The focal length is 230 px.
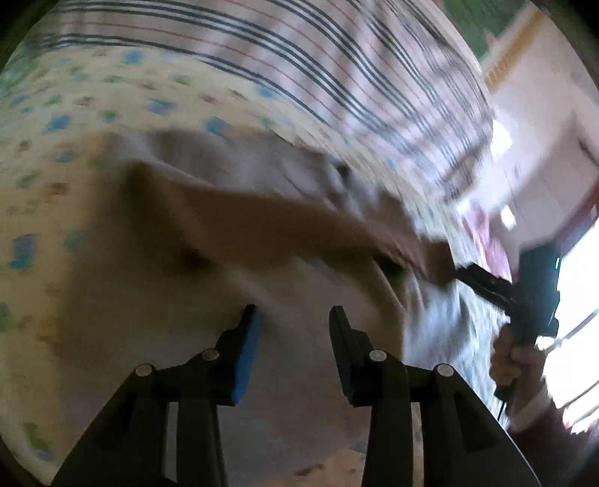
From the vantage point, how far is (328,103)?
0.370m

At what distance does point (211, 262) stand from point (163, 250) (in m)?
0.036

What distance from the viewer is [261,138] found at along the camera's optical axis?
26.3cm

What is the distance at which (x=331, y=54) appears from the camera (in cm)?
28.4

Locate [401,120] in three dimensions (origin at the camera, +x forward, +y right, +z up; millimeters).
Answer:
(420, 242, 297)

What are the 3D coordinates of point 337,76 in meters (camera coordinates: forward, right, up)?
(0.324, 0.077, 0.314)

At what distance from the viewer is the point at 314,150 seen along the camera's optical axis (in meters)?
0.299

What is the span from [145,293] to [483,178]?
1.023 meters

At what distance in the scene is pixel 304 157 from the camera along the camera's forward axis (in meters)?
0.288

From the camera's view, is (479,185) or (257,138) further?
(479,185)

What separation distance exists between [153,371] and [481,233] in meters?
1.479

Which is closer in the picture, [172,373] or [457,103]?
[172,373]

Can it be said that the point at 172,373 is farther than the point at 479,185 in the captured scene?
No

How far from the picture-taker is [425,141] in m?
0.476

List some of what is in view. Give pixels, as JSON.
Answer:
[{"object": "dotted yellow sheet", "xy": [75, 124]}, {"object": "pale brown garment", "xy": [232, 225]}]

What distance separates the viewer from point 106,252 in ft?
0.387

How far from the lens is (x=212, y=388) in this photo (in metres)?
0.065

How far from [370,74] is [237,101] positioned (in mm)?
258
